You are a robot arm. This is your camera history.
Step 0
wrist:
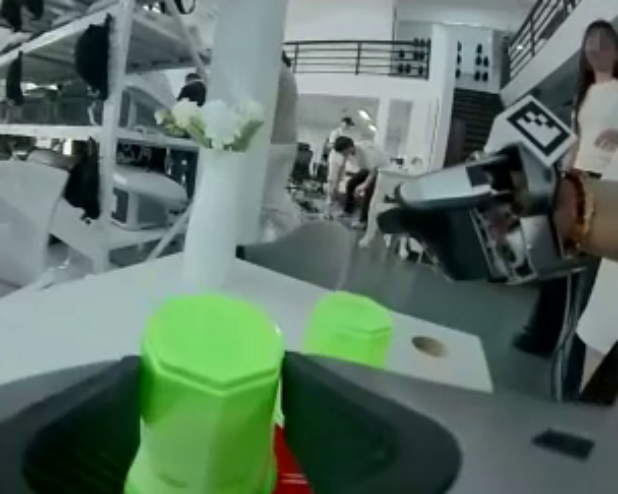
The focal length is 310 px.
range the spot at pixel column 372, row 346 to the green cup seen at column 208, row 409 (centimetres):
10.8
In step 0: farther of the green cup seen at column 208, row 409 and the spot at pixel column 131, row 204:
spot at pixel column 131, row 204
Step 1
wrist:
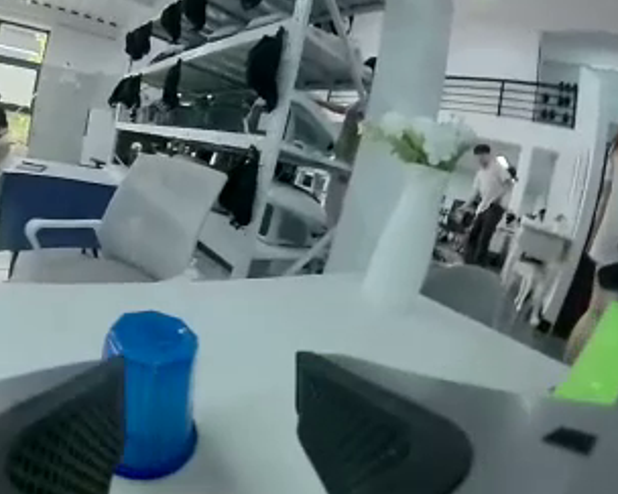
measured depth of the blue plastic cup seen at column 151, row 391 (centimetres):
12.8
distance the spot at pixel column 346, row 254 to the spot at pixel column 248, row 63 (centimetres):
82.8
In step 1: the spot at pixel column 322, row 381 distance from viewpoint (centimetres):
9.0
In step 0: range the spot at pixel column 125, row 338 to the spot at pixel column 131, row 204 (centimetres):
96.9
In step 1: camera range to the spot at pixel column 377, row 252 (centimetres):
54.5
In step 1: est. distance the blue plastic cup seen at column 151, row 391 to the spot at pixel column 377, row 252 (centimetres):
46.1
